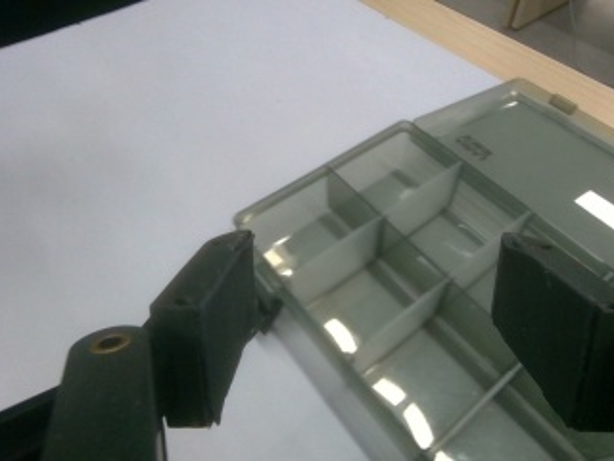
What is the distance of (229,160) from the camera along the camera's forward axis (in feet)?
1.01

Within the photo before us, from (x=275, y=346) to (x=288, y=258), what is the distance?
54mm

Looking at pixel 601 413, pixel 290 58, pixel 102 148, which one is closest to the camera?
pixel 601 413

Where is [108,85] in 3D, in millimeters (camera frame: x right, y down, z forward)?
(-170, -125, 370)

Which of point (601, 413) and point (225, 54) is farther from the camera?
point (225, 54)

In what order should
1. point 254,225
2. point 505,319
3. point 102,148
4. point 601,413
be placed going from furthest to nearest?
1. point 102,148
2. point 254,225
3. point 505,319
4. point 601,413

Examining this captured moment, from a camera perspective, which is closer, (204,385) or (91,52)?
(204,385)

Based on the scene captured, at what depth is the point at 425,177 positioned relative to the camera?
28.4cm

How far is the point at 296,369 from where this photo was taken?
0.708ft

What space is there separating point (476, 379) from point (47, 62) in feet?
1.44

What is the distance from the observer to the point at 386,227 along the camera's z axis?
8.71 inches

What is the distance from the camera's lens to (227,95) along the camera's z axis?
13.95 inches

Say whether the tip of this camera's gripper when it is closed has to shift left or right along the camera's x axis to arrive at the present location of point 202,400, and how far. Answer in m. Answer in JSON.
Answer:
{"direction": "left", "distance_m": 0.034}

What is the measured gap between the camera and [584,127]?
0.29 m

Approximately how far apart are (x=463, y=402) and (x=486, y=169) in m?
0.15

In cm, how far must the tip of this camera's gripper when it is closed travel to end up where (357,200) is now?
12.2

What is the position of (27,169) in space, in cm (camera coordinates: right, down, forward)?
(-20.1, -4.4, 31.6)

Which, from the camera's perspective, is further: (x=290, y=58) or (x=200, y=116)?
(x=290, y=58)

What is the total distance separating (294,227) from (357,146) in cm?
6.3

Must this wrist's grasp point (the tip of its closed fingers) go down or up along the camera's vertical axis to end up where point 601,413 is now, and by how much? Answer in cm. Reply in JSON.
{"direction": "down", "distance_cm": 2.4}

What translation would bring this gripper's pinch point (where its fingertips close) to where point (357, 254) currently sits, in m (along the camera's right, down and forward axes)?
(0.011, 0.007, 0.118)

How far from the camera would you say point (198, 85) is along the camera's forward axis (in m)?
0.36

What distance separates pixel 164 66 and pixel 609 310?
0.40m

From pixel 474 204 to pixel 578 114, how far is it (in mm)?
131

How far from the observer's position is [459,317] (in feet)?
0.69

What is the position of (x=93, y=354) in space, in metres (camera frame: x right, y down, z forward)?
(-0.032, 0.019, 0.065)

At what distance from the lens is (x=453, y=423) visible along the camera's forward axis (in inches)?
7.60
